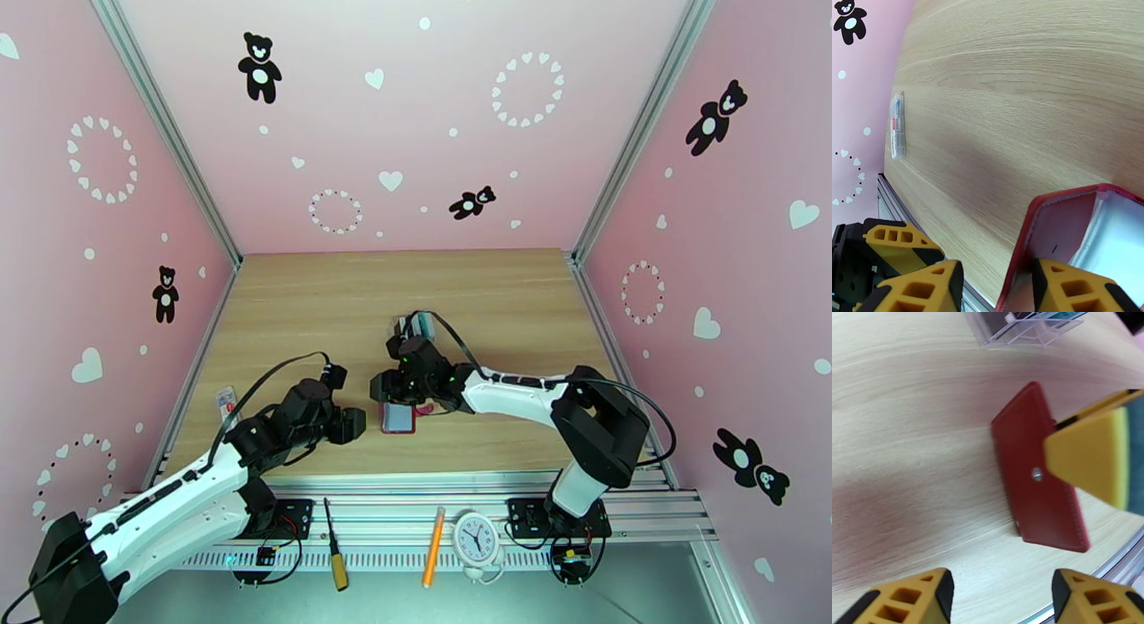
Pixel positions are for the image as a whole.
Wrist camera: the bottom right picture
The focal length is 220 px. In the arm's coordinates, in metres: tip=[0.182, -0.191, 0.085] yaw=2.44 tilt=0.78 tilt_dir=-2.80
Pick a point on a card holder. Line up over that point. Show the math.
Card holder: at (1038, 476)
Where the gripper would land: (956, 549)
Gap right in the picture ≈ 0.037 m
Gap up in the picture ≈ 0.052 m
Picture right, in the arm's axes = (cos(yaw), sin(yaw)) = (cos(2.44), sin(2.44)) = (-0.764, 0.645)
Picture up, in the arm's axes = (-sin(yaw), cos(yaw)) = (-0.645, -0.764)
Move = gap right * picture right + gap up * picture up = 0.037 * (-0.764, 0.645) + 0.052 * (-0.645, -0.764) = (-0.062, -0.016) m
Goal = tip + move = (0.182, -0.191) + (-0.062, -0.016) = (0.120, -0.207) m
Distance to move = sqrt((-0.062)^2 + (-0.016)^2) = 0.064 m
Lined up before the move (within 0.02 m)? 0.064 >= 0.02, so no
